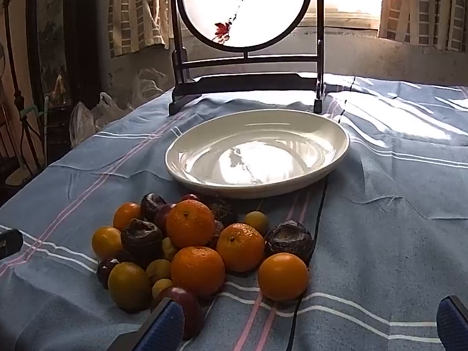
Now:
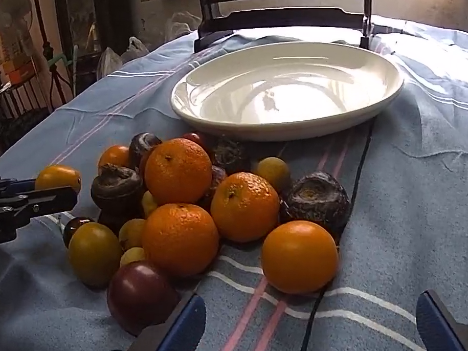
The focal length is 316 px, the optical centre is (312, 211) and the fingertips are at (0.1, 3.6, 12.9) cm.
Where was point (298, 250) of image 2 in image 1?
[282, 271]
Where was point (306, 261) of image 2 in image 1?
[288, 278]
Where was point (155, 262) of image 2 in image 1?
[187, 287]
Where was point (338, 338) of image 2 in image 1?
[314, 321]
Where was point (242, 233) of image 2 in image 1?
[241, 264]
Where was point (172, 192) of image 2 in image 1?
[189, 239]
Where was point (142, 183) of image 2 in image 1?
[162, 233]
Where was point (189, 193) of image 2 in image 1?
[201, 239]
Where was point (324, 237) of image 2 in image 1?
[298, 262]
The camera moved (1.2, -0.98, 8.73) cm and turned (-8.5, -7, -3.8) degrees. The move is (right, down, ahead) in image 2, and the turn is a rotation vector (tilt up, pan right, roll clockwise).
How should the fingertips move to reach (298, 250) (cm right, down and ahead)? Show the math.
Match in image 1: (282, 271)
Lens distortion: small
With the camera's turn undone = (282, 271) rotated by (8.5, 7, 3.8) degrees = (319, 222)
Parallax in y = 222 - 250 = -28 px
Pixels from centre = 222 - 211 = 11 px
Depth = (focal length * move down - pixels from centre * move ahead) / parallax = (316 * (-0.98) - 11 * 8.73) / (-28) = (-309.68 - 96.03) / (-28) = -405.71 / (-28) = 14.5 cm
Right of the camera = (x - centre x) * depth / focal length = (298 - 312) * 14.5 / 316 = -0.6 cm
Down from the camera = (y - centre y) * depth / focal length = (250 - 211) * 14.5 / 316 = 1.8 cm
Offset = (right, down, depth) - fingertips = (-0.6, 1.8, 14.5) - (0.1, 3.6, 12.9) = (-0.7, -1.8, 1.6) cm
Between the fingers? no
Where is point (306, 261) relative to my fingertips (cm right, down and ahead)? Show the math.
Match in image 1: (288, 278)
Lens distortion: small
With the camera's turn undone = (288, 278) rotated by (8.5, 7, 3.8) degrees = (324, 230)
Parallax in y = 230 - 261 = -31 px
Pixels from centre = 230 - 211 = 19 px
Depth = (focal length * move down - pixels from centre * move ahead) / parallax = (316 * (-0.98) - 19 * 8.73) / (-31) = (-309.68 - 165.87) / (-31) = -475.55 / (-31) = 15.3 cm
Right of the camera = (x - centre x) * depth / focal length = (306 - 312) * 15.3 / 316 = -0.3 cm
Down from the camera = (y - centre y) * depth / focal length = (261 - 211) * 15.3 / 316 = 2.4 cm
Offset = (right, down, depth) - fingertips = (-0.3, 2.4, 15.3) - (0.1, 3.6, 12.9) = (-0.4, -1.2, 2.4) cm
Between the fingers? no
